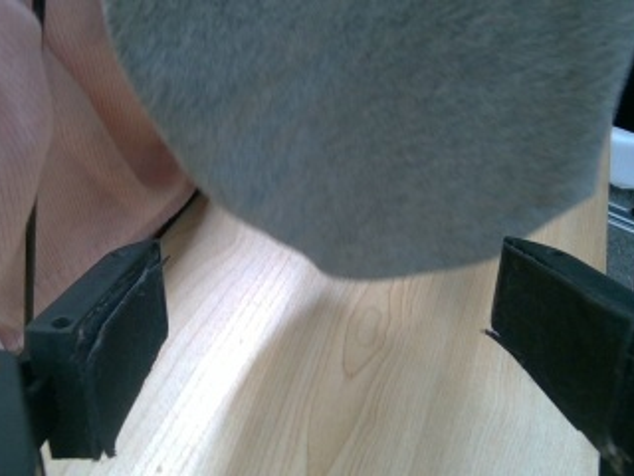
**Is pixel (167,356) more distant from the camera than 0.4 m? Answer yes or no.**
No.

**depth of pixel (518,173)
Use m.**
It's about 0.147 m away.

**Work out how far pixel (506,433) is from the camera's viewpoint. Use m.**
About 0.228 m from the camera.

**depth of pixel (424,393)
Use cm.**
Around 23.2 cm.

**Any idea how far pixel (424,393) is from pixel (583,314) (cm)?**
Somewhere around 17.1 cm.

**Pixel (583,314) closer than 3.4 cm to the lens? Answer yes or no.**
No.

